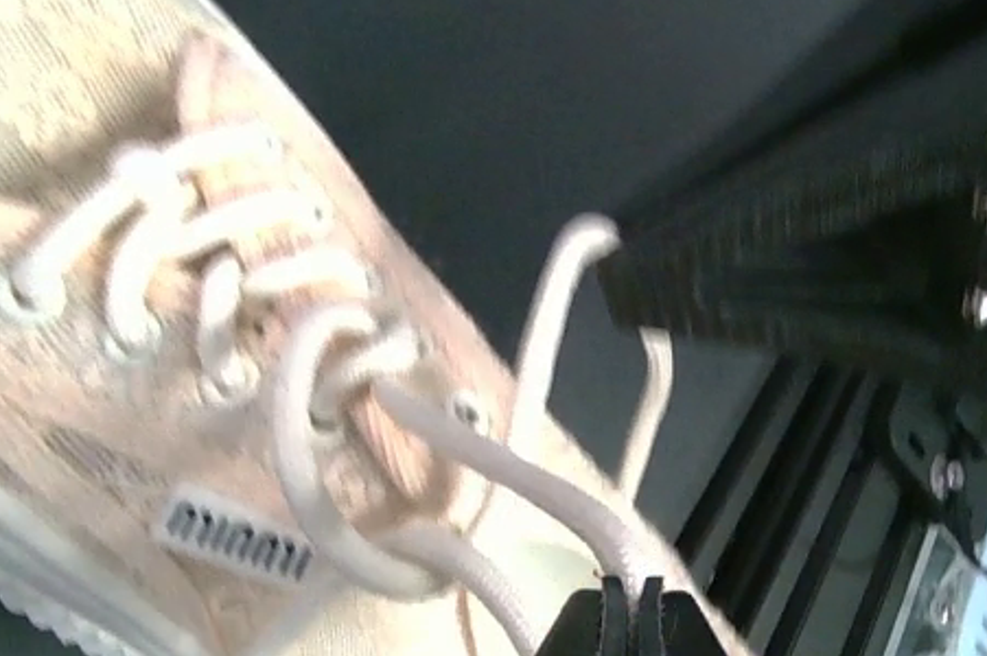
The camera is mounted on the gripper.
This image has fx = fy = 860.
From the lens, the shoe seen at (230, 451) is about 13 cm away.
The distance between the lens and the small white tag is 13 cm.
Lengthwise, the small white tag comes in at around 2 cm.
